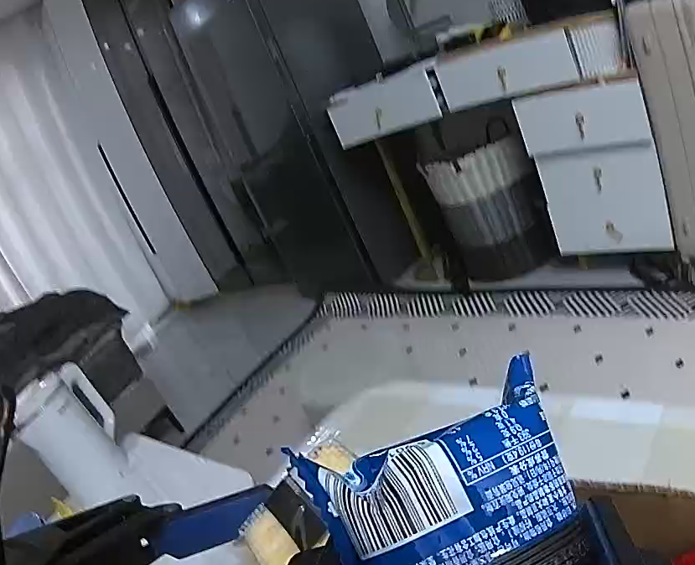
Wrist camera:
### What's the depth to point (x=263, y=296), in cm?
Approximately 280.8 cm.

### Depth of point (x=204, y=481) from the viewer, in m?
Approximately 0.747 m.

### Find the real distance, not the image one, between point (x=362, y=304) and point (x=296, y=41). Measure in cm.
Approximately 111.5 cm.

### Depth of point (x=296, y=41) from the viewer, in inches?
Approximately 74.3 in.

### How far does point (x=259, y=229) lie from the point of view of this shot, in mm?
Approximately 2498 mm.

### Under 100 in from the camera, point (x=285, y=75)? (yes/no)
Yes.

